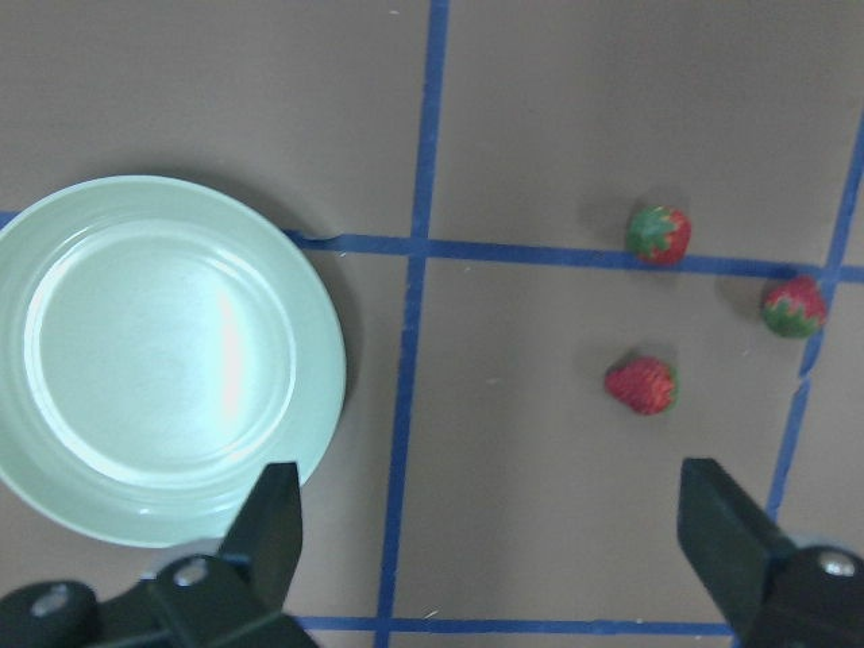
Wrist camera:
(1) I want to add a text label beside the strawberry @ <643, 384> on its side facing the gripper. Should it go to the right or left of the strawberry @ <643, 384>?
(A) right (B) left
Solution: (B) left
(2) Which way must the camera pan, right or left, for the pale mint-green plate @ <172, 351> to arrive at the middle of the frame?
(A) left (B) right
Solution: (A) left
